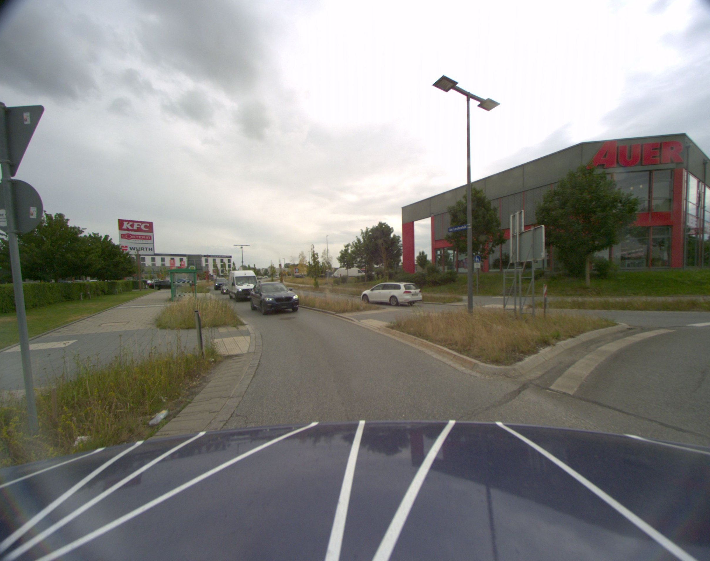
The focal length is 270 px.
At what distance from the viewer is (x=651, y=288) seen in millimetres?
16153

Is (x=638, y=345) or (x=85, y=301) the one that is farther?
(x=85, y=301)

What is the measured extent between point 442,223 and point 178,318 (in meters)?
32.0

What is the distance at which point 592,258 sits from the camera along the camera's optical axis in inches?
762

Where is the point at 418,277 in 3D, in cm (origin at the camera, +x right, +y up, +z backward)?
(690, 30, -2826)

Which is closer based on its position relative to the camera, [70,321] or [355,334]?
[355,334]

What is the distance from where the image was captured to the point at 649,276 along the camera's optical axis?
1871 cm

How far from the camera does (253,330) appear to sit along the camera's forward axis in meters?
10.5

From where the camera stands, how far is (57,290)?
60.2 feet

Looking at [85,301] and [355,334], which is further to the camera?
[85,301]

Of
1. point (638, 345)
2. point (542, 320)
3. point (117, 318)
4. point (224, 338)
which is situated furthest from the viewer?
point (117, 318)

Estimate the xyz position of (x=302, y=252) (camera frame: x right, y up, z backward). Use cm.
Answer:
(-1207, 640, -6225)

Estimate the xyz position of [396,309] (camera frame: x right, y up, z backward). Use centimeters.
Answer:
(252, -169, -1557)

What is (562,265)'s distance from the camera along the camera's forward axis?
2178 centimetres

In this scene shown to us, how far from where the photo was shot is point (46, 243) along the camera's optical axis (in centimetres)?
1905

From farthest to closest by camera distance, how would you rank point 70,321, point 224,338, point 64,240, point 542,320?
1. point 64,240
2. point 70,321
3. point 224,338
4. point 542,320

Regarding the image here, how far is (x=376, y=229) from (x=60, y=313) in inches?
1071

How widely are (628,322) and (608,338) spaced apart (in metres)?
4.21

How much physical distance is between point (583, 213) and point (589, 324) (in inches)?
495

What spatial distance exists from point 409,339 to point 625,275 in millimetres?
22900

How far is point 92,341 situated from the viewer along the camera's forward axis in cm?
840

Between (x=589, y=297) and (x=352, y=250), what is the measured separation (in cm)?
2644

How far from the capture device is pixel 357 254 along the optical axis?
3735 centimetres
